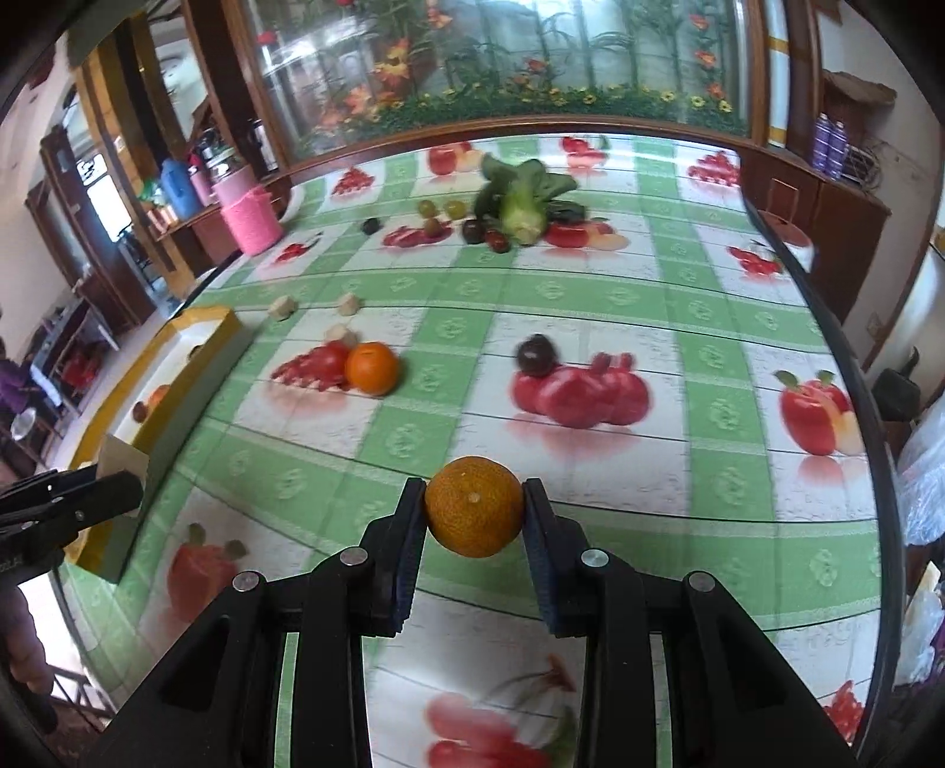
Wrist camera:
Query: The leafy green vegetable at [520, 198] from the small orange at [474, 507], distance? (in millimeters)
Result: Approximately 317 millimeters.
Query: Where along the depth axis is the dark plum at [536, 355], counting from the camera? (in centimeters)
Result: Roughly 21.6 centimeters.
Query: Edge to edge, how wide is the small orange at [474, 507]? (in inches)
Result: 1.2 inches, roughly.
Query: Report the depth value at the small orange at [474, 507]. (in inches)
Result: The small orange at [474, 507] sits about 3.9 inches away.
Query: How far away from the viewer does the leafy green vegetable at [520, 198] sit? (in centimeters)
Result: Around 31.8 centimeters.
